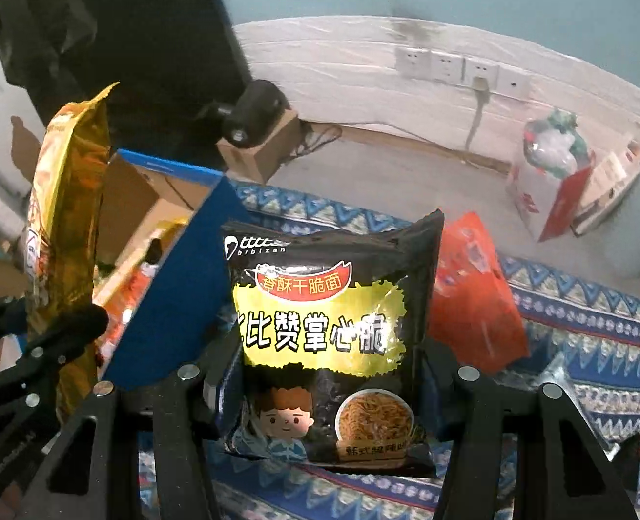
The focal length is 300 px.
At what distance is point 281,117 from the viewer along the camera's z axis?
911 mm

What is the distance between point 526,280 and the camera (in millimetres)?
252

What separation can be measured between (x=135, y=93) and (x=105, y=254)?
47.0cm

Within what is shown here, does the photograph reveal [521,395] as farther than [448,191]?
No

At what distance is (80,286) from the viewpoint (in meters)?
0.116

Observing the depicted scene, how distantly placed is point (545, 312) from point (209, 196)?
344 millimetres

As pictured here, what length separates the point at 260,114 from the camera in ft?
2.714

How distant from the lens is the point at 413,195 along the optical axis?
0.798 m

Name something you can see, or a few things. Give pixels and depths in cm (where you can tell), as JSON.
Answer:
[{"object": "patterned cloth", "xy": [624, 339]}, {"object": "orange-red packet", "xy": [475, 295], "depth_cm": 23.5}, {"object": "black noodle packet", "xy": [328, 329], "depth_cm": 9.2}]

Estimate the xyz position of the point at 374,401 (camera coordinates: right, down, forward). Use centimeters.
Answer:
(1.6, 4.4, 8.4)

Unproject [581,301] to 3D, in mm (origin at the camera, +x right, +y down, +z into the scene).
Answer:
(272, 49, 224)

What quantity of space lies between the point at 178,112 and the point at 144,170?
495 millimetres

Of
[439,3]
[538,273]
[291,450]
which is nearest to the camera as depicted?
[291,450]

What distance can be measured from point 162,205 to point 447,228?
406 millimetres

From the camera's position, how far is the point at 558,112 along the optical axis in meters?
0.449

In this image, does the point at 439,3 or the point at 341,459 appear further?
the point at 439,3

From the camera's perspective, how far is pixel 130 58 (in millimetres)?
497

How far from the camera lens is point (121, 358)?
20.5 centimetres
